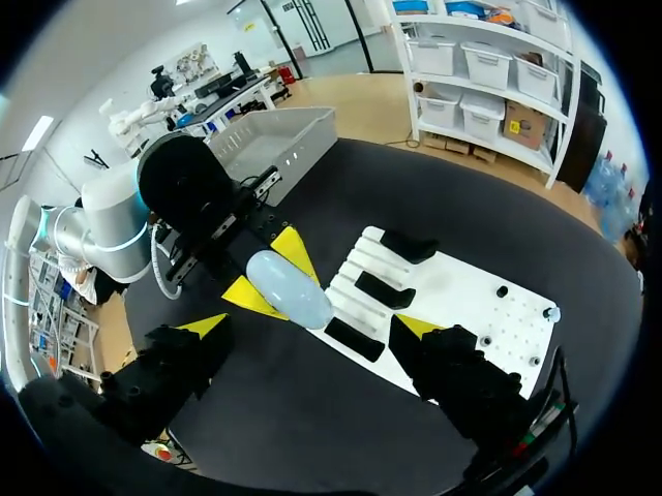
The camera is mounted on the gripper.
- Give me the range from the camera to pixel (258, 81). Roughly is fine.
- 137 cm
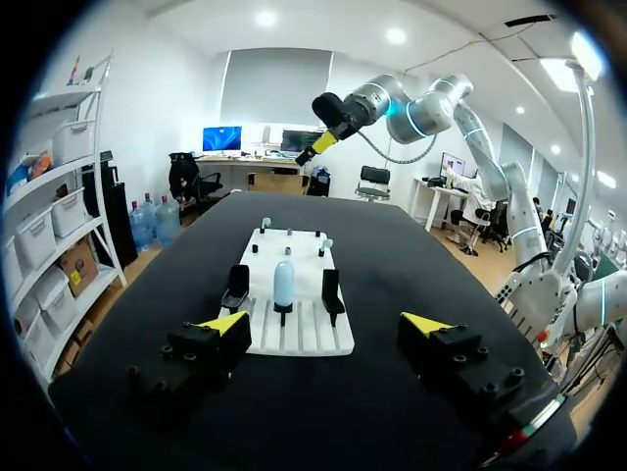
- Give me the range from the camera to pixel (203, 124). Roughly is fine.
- 236 cm
